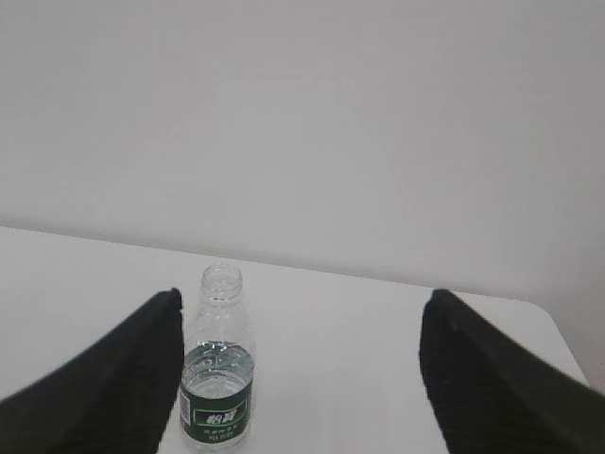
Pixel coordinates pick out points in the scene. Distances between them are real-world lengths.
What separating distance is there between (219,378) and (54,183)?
1.425 feet

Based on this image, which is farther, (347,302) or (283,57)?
(347,302)

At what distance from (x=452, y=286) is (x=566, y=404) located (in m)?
0.627

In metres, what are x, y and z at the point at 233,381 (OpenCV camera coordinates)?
(-0.056, 0.134, 0.363)

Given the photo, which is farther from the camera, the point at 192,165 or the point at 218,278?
the point at 192,165

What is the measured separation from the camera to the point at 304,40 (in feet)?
1.685

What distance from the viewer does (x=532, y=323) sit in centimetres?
60.9

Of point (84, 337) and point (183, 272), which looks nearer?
point (84, 337)

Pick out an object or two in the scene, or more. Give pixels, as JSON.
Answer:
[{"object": "Yibao mineral water", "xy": [217, 373]}]

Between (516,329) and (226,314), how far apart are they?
41.5 centimetres

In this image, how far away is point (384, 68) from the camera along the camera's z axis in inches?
20.49

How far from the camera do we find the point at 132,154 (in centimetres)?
61.0

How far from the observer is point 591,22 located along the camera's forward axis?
47.6 centimetres

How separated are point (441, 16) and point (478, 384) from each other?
1.574 feet

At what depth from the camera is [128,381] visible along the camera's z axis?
8.7 centimetres

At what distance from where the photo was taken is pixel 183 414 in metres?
0.383

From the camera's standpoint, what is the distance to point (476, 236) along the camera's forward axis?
62.0 centimetres

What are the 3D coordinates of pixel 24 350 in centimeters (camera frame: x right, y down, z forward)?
(-28.6, 14.4, 47.7)
